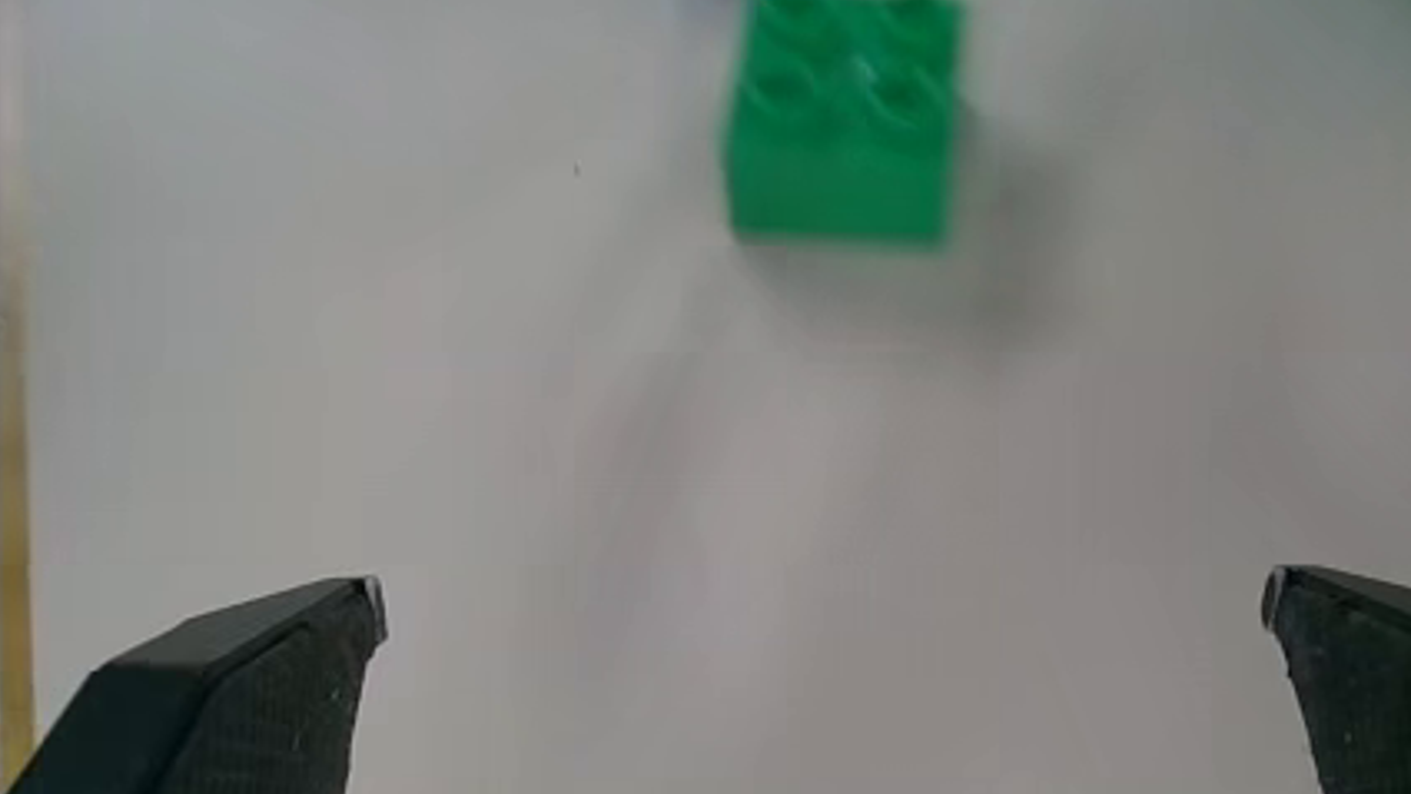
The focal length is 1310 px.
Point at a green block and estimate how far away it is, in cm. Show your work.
Pixel: (841, 114)
Opposite edges: (730, 103), (958, 121)
Apparent span = sqrt((958 - 730)^2 + (121 - 103)^2) = 229 px
Physical span: about 3.1 cm
Distance from the camera = focal length * physical span / apparent span = 1310 * 3.1 / 229 = 17.7 cm
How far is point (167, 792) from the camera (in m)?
0.07
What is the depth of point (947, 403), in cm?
18.3
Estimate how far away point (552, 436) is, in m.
0.19
